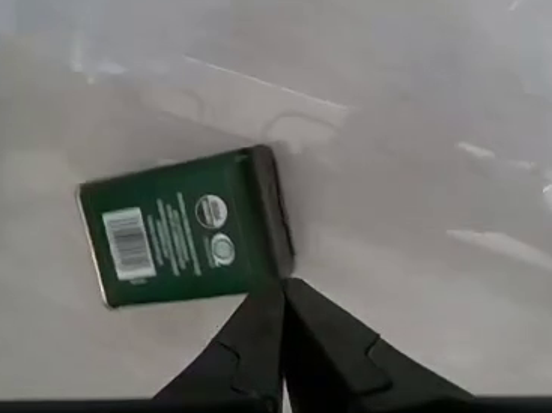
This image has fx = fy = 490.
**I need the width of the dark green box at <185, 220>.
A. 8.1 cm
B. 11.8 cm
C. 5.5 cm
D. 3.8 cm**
C

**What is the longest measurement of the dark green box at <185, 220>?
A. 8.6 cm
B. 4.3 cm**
A

